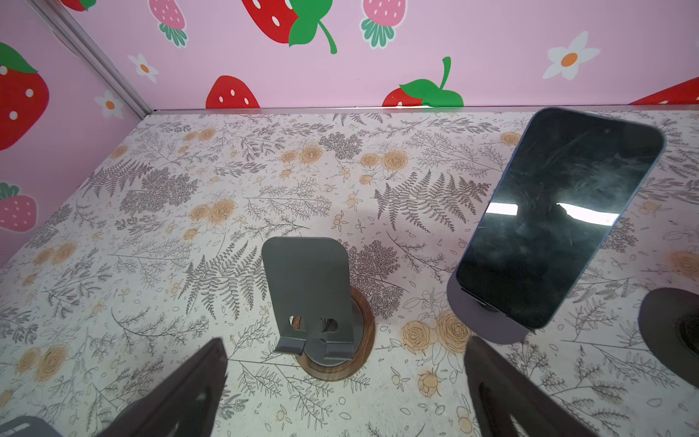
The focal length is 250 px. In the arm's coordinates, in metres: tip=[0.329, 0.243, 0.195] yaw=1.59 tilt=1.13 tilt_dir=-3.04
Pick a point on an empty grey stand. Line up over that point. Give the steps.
Empty grey stand: pixel (308, 295)
Going straight down, the gripper lands at: (376, 388)
Error right in the image ≈ -0.043 m
Error up in the image ≈ 0.054 m
Image right, in the arm's axes = (cos(yaw), sin(yaw)) = (cos(1.59), sin(1.59)) = (-0.019, 1.000)
Image up, in the arm's axes = (-sin(yaw), cos(yaw)) = (-1.000, -0.019)
Move = error right × image right + error up × image up = -0.043 × (-0.019, 1.000) + 0.054 × (-1.000, -0.019) = (-0.053, -0.044) m
Target = tip + move = (0.329, 0.243) + (-0.053, -0.044) = (0.276, 0.199) m
Length of the move = √((-0.053)² + (-0.044)²) = 0.069 m
Lined up before the move (within 0.02 m)? 0.069 ≥ 0.02, so no
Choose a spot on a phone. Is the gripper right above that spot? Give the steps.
Phone: pixel (560, 216)
Going straight down, the gripper lands at: (376, 388)
Error right in the image ≈ 0.147 m
Error up in the image ≈ 0.085 m
Image right, in the arm's axes = (cos(yaw), sin(yaw)) = (cos(1.59), sin(1.59)) = (-0.019, 1.000)
Image up, in the arm's axes = (-sin(yaw), cos(yaw)) = (-1.000, -0.019)
Move = error right × image right + error up × image up = 0.147 × (-0.019, 1.000) + 0.085 × (-1.000, -0.019) = (-0.088, 0.145) m
Target = tip + move = (0.329, 0.243) + (-0.088, 0.145) = (0.241, 0.388) m
Length of the move = √((-0.088)² + 0.145²) = 0.170 m
Lined up (within 0.02 m)? 0.170 ≥ 0.02, so no
